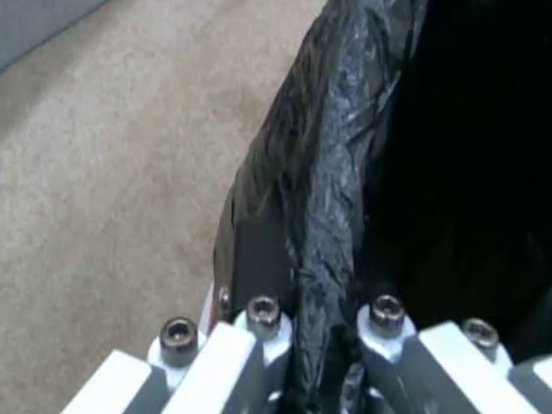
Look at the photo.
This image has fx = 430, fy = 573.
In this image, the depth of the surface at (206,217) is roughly 48 cm.
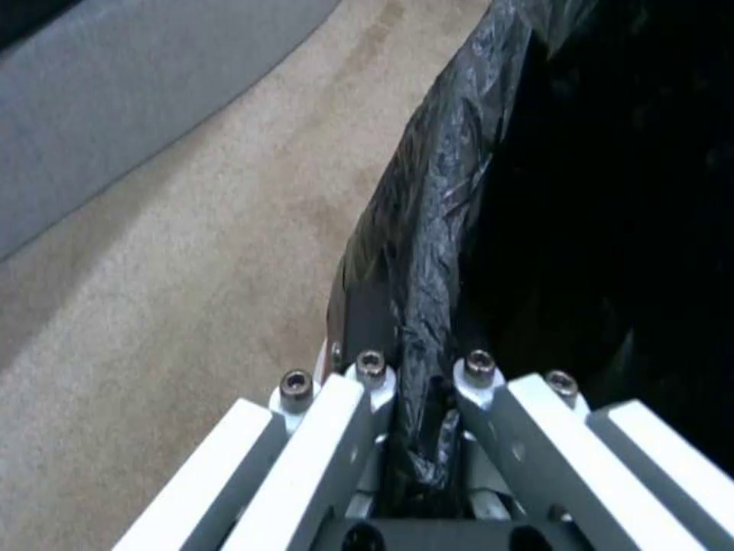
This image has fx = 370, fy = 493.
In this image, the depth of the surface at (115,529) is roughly 36 cm.
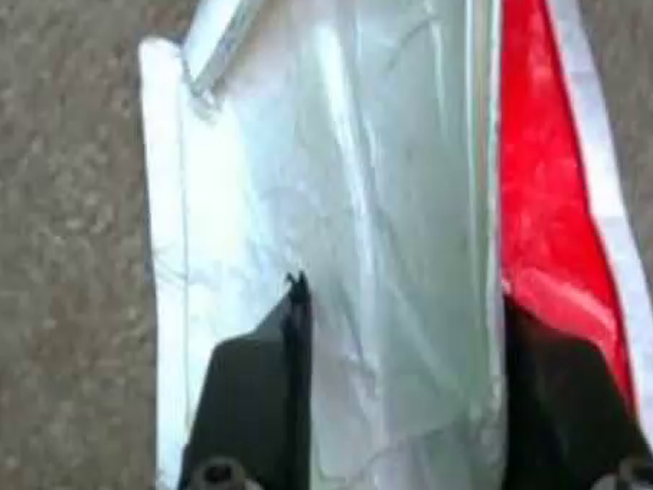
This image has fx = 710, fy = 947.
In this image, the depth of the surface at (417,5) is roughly 12 cm.
